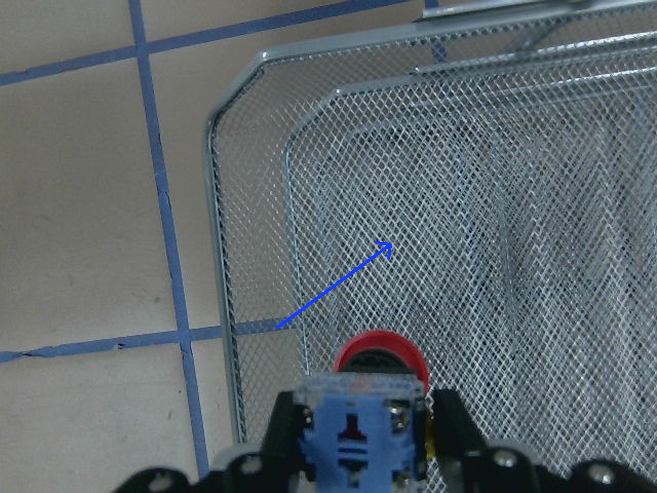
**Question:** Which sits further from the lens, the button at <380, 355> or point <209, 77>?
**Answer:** point <209, 77>

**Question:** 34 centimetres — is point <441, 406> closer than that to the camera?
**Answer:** yes

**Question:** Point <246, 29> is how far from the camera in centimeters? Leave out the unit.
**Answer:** 37.8

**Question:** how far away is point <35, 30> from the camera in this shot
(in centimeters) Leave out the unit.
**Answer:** 40.2

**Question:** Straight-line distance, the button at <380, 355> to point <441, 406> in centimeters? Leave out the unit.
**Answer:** 4.7

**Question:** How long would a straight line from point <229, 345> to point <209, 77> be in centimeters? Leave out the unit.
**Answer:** 25.0

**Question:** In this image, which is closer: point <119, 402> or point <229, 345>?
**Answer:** point <229, 345>

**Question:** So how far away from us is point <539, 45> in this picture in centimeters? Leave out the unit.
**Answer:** 22.5

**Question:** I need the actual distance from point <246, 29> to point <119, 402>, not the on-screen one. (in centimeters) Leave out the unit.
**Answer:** 32.5

